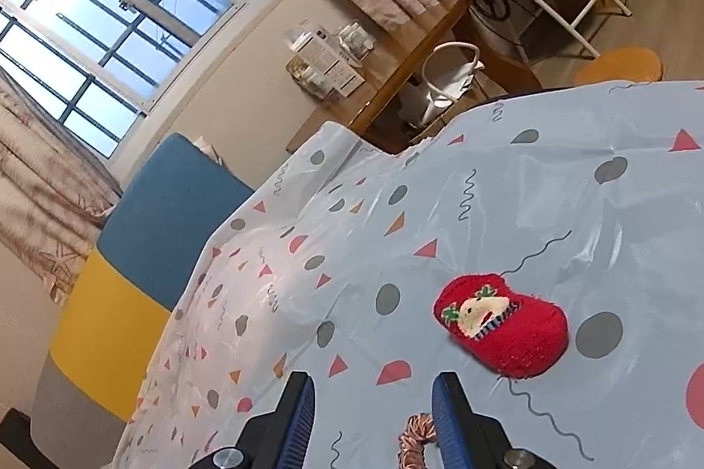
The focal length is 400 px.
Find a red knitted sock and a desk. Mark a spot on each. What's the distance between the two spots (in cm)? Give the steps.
Red knitted sock: pixel (501, 326), depth ≈ 24.0 cm
Desk: pixel (414, 43), depth ≈ 82.9 cm
Difference across the image ≈ 58.3 cm
Depth difference = 82.9 - 24.0 = 58.9 cm
Distance = √(difference across the image² + depth difference²) = √(58.3² + 58.9²) = 82.9 cm
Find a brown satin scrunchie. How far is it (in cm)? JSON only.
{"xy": [418, 462], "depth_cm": 24.4}
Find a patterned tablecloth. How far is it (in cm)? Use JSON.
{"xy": [673, 199], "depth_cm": 20.5}
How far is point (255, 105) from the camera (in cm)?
120.3
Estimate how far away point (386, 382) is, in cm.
33.1
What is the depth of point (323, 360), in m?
0.418
